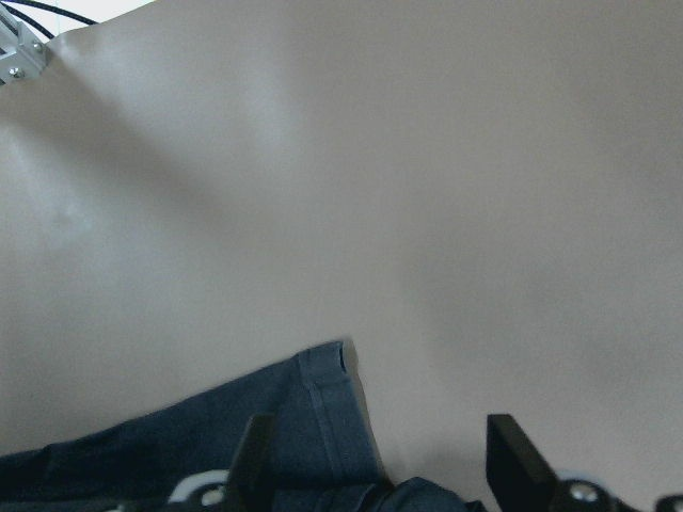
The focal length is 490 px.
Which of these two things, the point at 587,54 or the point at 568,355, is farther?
the point at 587,54

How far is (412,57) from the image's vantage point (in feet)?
1.19

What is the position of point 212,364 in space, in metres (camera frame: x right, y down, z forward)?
(-0.080, 0.069, 0.312)

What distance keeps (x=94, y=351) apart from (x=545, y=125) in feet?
1.09

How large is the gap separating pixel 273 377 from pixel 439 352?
0.324ft

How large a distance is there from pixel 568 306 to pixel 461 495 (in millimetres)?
119

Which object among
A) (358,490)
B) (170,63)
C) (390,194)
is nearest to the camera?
(358,490)

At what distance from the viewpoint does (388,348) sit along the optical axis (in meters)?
0.29

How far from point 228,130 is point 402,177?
136 mm

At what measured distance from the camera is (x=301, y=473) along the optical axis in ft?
0.90

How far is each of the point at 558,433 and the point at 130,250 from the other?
0.29 m

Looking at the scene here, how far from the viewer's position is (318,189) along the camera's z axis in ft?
1.08

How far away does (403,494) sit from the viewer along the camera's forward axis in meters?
0.25

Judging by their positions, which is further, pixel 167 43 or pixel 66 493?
pixel 167 43

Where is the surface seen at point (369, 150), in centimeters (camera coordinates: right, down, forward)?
(2.0, -7.0, 33.3)

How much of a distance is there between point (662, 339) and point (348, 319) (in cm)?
17.3

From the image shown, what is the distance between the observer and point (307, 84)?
370mm

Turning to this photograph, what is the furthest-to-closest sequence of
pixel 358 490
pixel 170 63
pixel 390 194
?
1. pixel 170 63
2. pixel 390 194
3. pixel 358 490

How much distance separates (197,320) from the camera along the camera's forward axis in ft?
1.06

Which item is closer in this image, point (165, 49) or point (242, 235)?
point (242, 235)

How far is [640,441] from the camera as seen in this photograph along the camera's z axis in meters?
0.25

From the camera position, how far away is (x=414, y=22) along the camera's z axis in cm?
37.5

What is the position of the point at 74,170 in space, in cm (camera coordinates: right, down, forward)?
(-20.6, -6.6, 38.2)
